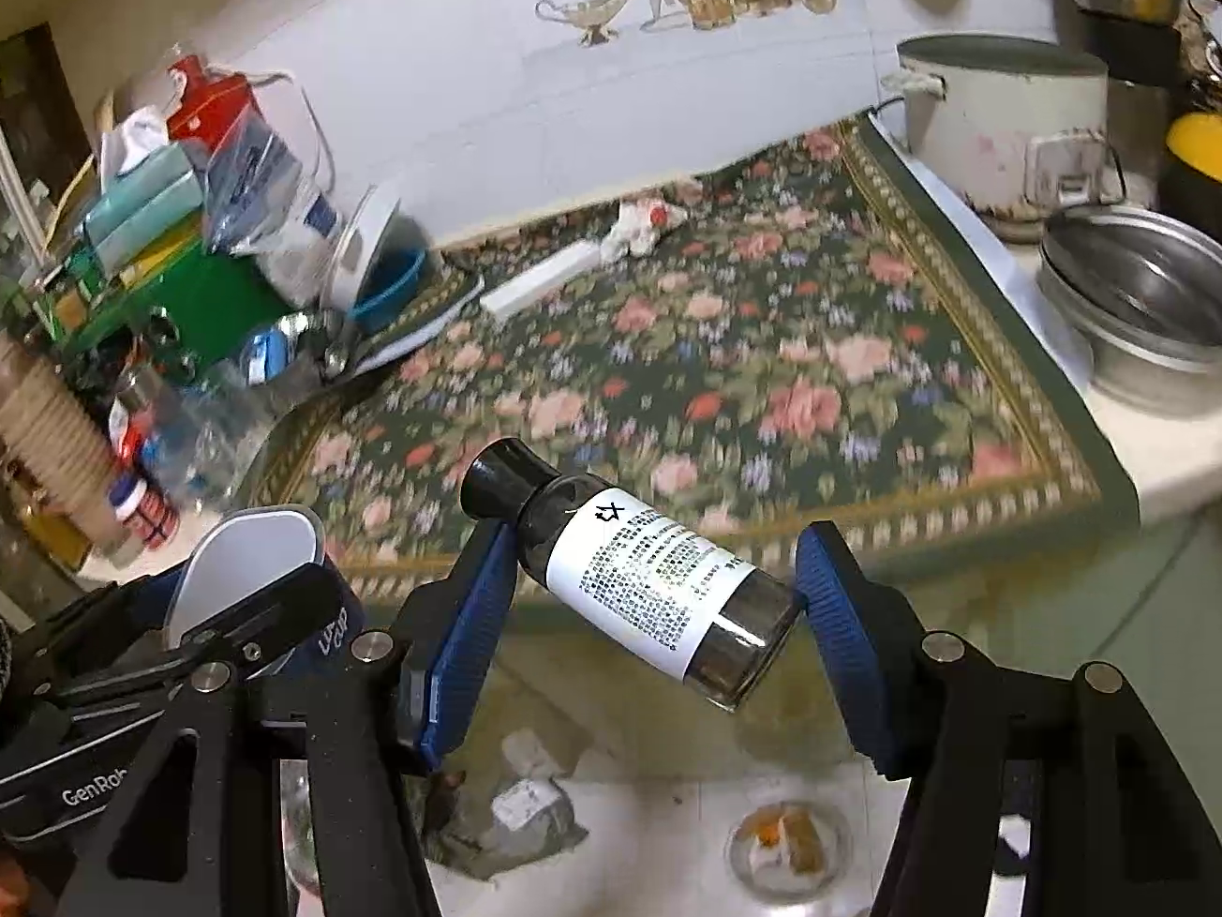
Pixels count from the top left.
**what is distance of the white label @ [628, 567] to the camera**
It's about 0.107 m away.

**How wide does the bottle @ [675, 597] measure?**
Somewhere near 0.026 m.

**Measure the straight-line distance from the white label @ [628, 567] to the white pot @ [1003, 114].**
~0.530 m

